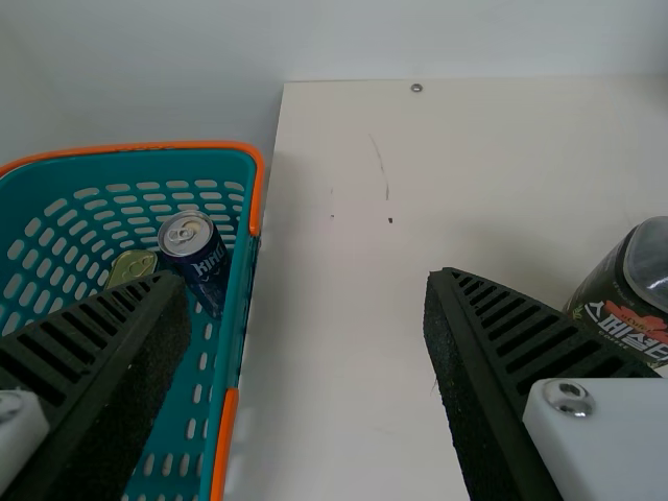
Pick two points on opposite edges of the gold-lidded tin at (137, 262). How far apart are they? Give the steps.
Actual size ≈ 6.1 cm
Edges: (109, 272), (156, 256)
Size in pixels = √((156 - 109)² + (272 - 256)²) = 50 px
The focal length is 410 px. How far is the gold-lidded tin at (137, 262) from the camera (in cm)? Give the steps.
Depth = focal length · actual size / size in pixels = 410 · 6.1 / 50 = 50.0 cm
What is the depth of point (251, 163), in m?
0.383
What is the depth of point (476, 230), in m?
0.395
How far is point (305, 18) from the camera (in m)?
0.464
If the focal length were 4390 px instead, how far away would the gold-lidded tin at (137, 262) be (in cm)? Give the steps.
Depth = focal length · actual size / size in pixels = 4390 · 6.1 / 50 = 535.6 cm
